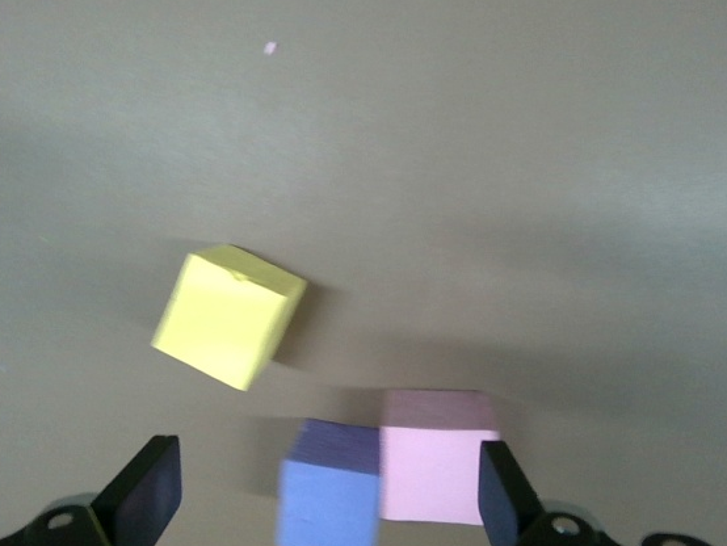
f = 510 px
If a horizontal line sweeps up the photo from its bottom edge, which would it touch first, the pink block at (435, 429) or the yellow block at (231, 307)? the pink block
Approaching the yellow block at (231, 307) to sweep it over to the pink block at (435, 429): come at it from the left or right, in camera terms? left
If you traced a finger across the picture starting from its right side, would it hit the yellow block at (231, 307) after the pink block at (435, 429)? yes
